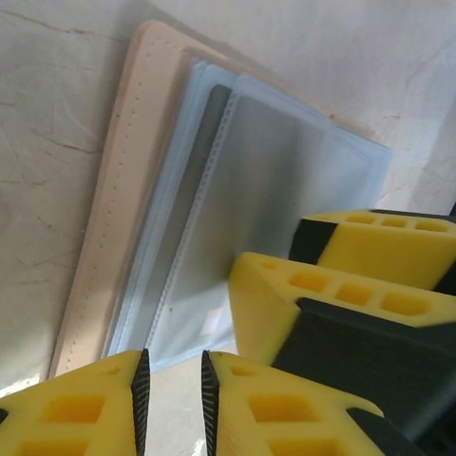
Up/down to aim the fingers at the tan folding card holder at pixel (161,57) (camera frame): up
the tan folding card holder along-axis offset from fingertips: 2.6 cm
sideways offset of the tan folding card holder from fingertips: 0.4 cm left
